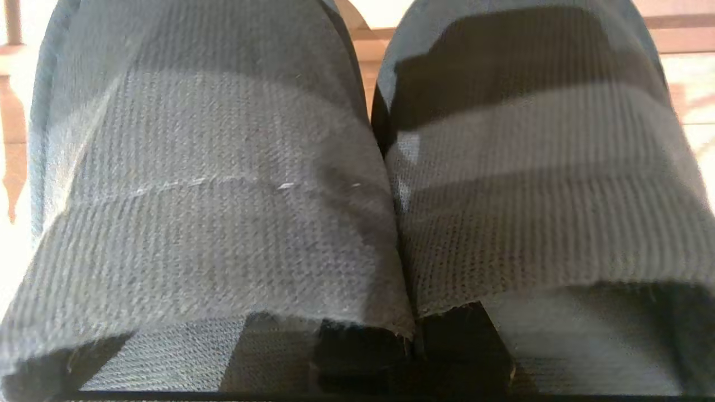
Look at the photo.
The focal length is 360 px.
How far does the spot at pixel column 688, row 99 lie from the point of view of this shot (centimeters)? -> 24.2 cm
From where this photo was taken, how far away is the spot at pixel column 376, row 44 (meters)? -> 0.245 m
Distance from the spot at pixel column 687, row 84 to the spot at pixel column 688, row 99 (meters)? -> 0.010 m
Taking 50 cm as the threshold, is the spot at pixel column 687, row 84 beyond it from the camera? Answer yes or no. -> no
